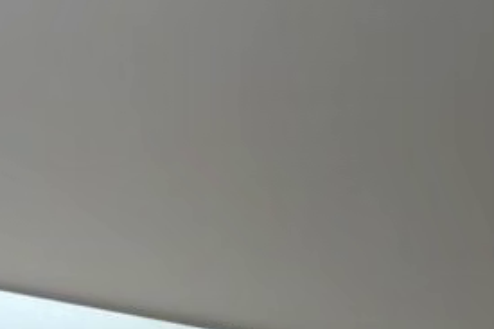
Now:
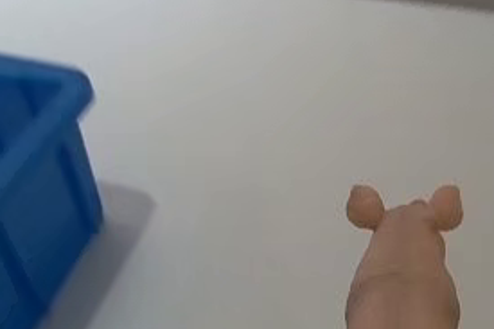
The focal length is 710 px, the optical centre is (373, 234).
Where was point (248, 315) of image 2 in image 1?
out of view
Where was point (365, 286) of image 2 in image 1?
out of view
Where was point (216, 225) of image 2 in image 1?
out of view
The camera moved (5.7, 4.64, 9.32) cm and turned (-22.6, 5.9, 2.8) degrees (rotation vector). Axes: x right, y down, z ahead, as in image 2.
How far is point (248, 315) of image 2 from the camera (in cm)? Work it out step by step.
Same point in image 1: out of view, so can't triangulate
Depth ≈ 28.9 cm
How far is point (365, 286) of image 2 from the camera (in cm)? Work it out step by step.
Same point in image 1: out of view, so can't triangulate
Depth ≈ 18.0 cm
